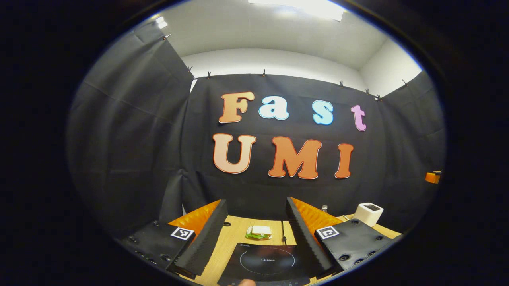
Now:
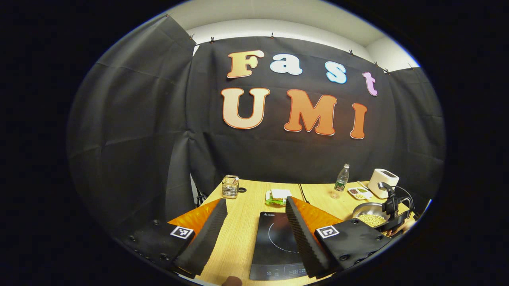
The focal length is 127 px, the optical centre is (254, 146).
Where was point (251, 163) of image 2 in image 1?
[237, 202]
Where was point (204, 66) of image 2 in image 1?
[199, 106]
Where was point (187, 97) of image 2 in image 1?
[183, 138]
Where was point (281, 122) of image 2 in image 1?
[265, 169]
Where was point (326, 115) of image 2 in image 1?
[309, 160]
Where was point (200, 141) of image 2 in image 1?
[192, 179]
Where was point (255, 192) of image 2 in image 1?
[239, 227]
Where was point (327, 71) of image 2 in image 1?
[314, 113]
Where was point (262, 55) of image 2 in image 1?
[252, 97]
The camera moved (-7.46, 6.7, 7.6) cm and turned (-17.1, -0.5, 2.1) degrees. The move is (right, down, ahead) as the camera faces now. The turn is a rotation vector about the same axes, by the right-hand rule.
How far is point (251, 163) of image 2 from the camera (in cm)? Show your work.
Same point in image 1: (237, 202)
Lens distortion: too large to triangulate
Depth by eye ≈ 77.4 cm
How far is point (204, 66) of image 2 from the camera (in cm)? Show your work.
Same point in image 1: (199, 106)
Lens distortion: too large to triangulate
Depth by eye ≈ 63.4 cm
